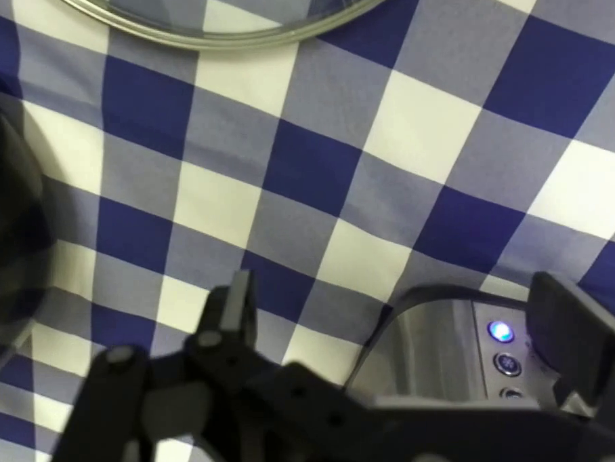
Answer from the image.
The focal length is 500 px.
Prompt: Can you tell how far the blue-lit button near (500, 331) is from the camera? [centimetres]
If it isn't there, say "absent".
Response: 24.2 cm.

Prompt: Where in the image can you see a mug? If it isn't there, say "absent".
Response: absent

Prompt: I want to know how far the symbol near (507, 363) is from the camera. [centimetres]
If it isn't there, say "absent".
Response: 22.5 cm.

